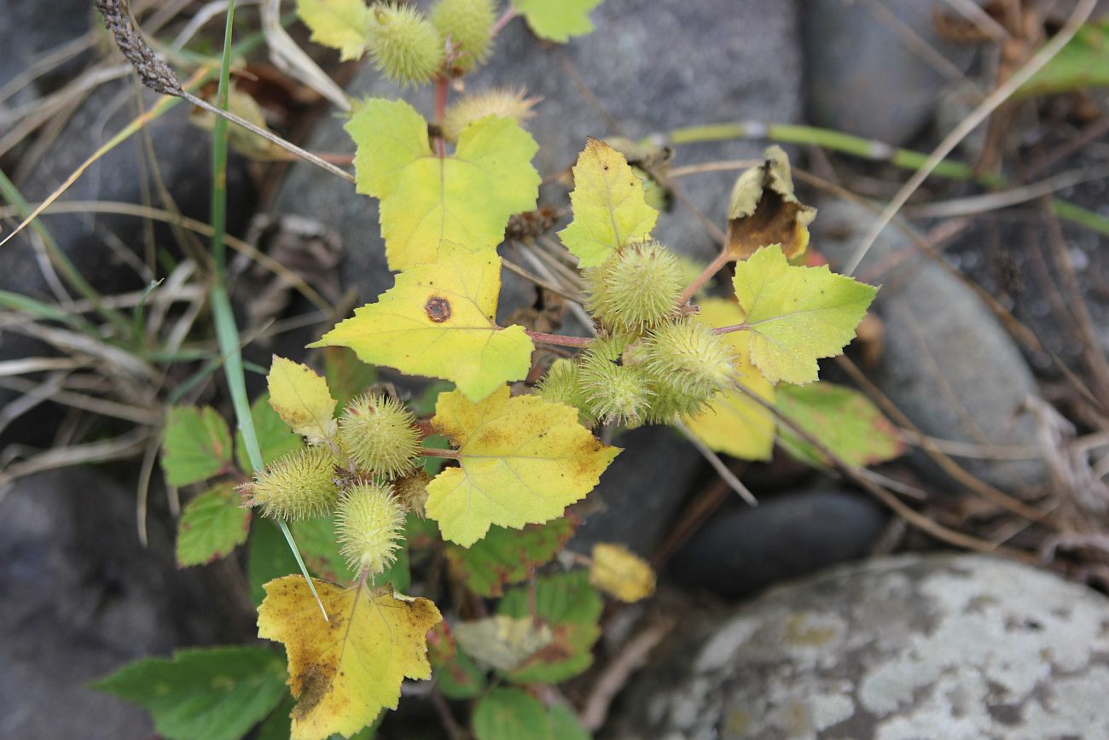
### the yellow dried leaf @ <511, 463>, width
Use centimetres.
4.2

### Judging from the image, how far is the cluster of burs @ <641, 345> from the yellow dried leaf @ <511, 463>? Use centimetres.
4.2

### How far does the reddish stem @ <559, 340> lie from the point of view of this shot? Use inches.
11.1

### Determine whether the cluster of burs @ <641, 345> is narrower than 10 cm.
Yes

